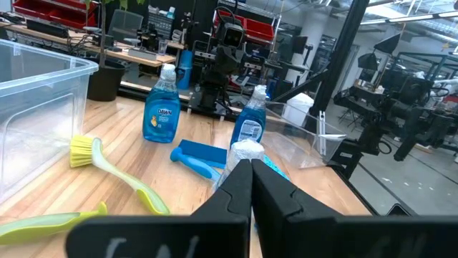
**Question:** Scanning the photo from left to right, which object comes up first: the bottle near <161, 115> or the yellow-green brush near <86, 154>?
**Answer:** the yellow-green brush

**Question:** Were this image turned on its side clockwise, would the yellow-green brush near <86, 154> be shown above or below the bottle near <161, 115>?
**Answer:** above

